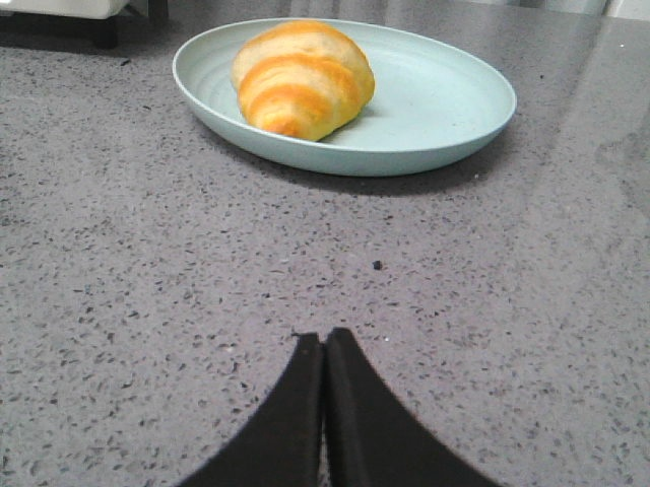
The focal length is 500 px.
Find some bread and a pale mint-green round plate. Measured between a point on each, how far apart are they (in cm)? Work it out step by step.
Bread: pixel (303, 80), depth ≈ 25.7 cm
Pale mint-green round plate: pixel (441, 103), depth ≈ 33.0 cm
Difference in the image plane ≈ 8.8 cm
Depth difference = 33.0 − 25.7 = 7.3 cm
Straight-line distance = √(difference in the image plane² + depth difference²) = √(8.8² + 7.3²) = 11.4 cm
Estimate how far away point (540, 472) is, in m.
0.139
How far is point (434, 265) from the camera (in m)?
0.205
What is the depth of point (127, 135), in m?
0.265
